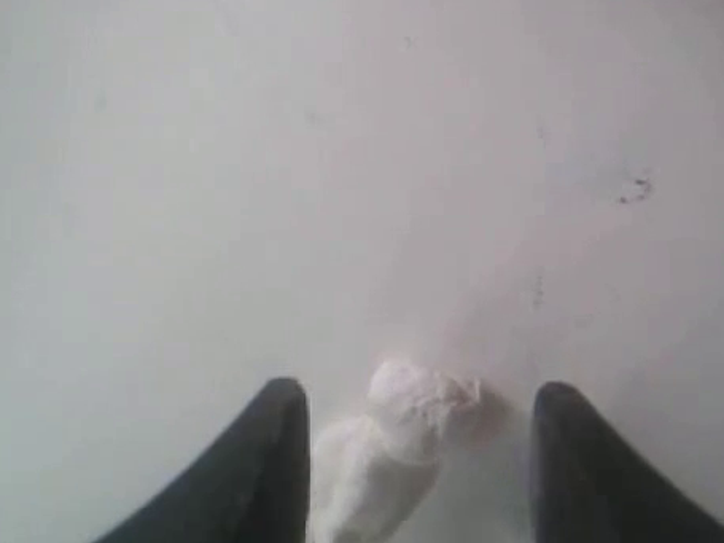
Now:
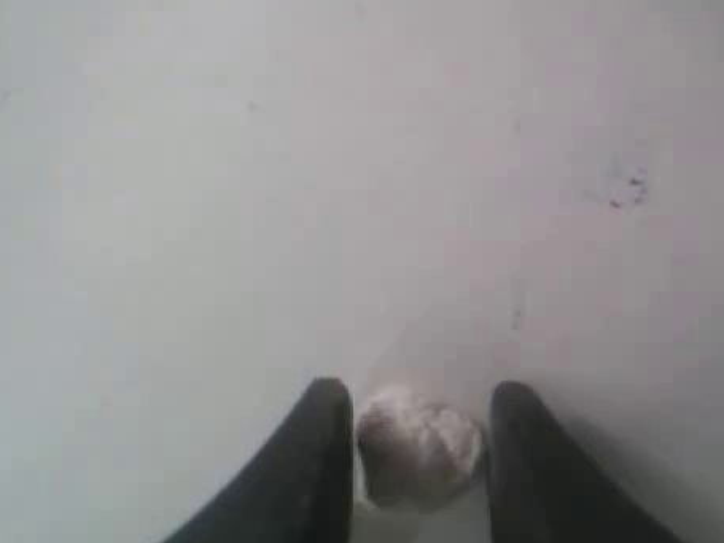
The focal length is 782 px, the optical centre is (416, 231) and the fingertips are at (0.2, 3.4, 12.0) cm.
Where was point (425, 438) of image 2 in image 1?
[441, 402]
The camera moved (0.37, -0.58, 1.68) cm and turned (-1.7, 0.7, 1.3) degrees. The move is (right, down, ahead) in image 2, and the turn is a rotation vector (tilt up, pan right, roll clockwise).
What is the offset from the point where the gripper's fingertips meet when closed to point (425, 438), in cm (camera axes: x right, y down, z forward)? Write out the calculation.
In image 1: (441, 402)
Lens distortion: small
Corrected for the turn = (441, 402) rotated by (1.7, -0.7, -1.3) degrees = (435, 377)
Shift in y = 377 - 438 = -61 px
Pixels from centre = 377 - 231 = 146 px
Depth = (focal length * move down - pixels from centre * move ahead) / shift = (782 * (-0.58) - 146 * 1.68) / (-61) = (-453.56 - 245.28) / (-61) = -698.84 / (-61) = 11.5 cm
Right of the camera = (x - centre x) * depth / focal length = (425 - 416) * 11.5 / 782 = 0.1 cm
Down from the camera = (y - centre y) * depth / focal length = (438 - 231) * 11.5 / 782 = 3.0 cm
From the fingertips = (right, down, depth) - fingertips = (0.1, 3.0, 11.5) - (0.2, 3.4, 12.0) = (-0.1, -0.4, -0.5) cm
Between the fingers? yes
